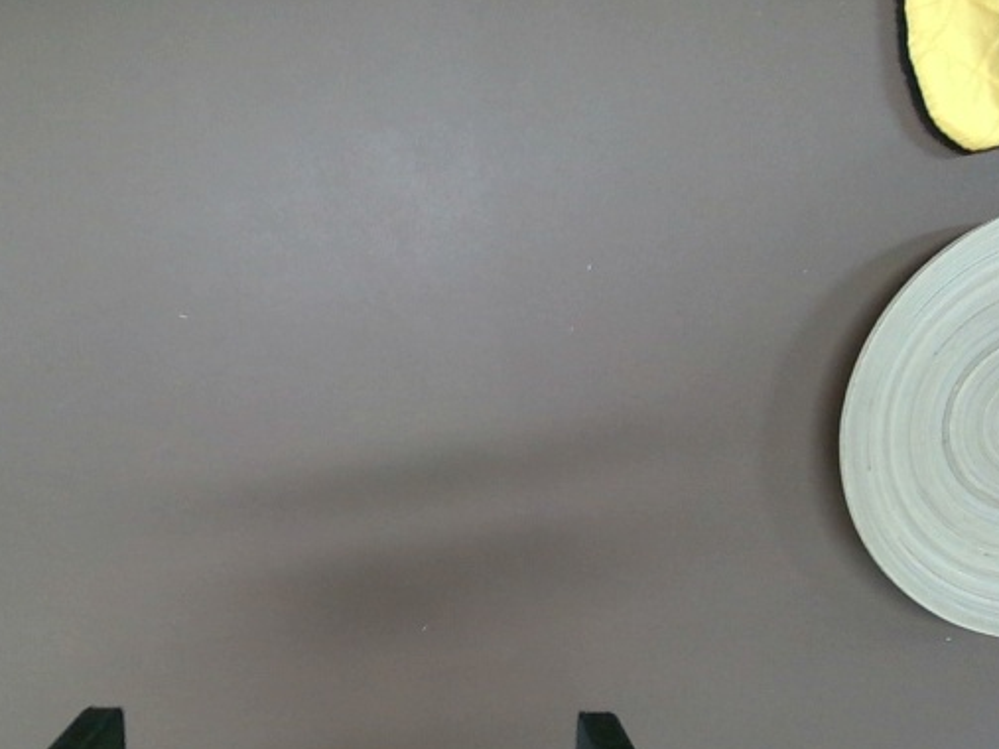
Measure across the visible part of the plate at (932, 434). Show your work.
True size ≈ 24.1 cm
Edge pixels: (932, 259), (932, 612)
Size in pixels = 612 - 259 = 353 px
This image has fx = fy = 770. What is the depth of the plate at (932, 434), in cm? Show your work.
Distance = focal length * true size / size in pixels = 770 * 24.1 / 353 = 52.6 cm
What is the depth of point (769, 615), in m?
0.56
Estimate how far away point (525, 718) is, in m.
0.57
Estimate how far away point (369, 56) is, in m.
0.50
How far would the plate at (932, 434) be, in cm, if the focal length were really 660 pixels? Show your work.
Distance = focal length * true size / size in pixels = 660 * 24.1 / 353 = 45.1 cm
